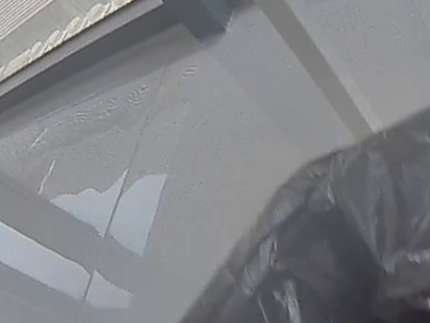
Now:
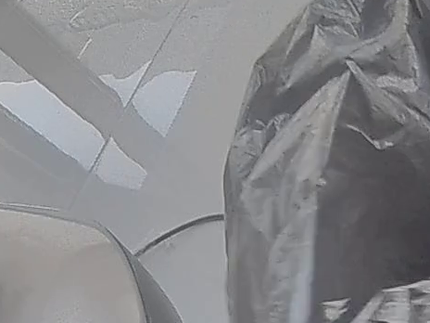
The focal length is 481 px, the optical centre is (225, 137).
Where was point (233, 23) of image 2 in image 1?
[178, 175]
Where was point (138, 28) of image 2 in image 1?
[91, 185]
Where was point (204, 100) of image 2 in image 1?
[163, 261]
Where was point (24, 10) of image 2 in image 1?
out of view
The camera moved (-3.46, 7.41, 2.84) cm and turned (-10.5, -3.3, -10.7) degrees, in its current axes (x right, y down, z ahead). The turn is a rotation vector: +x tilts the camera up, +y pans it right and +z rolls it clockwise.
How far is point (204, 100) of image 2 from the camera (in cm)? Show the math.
Match in image 1: (163, 261)
Lens distortion: small
Without the rotation = (163, 261) rotated by (10.5, 3.3, 10.7) degrees = (179, 160)
Disparity in y = 160 − 100 = 60 px
Pixels from centre = 160 − 137 = 23 px
Depth = (focal length × move down − pixels from centre × move ahead) ÷ disparity = (481 × 7.41 − 23 × 2.84) ÷ 60 = (3564.21 − 65.32) ÷ 60 = 3498.89 ÷ 60 = 58.3 cm
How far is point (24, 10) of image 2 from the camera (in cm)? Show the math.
Match in image 1: out of view, so can't triangulate
Depth ≈ 116.7 cm
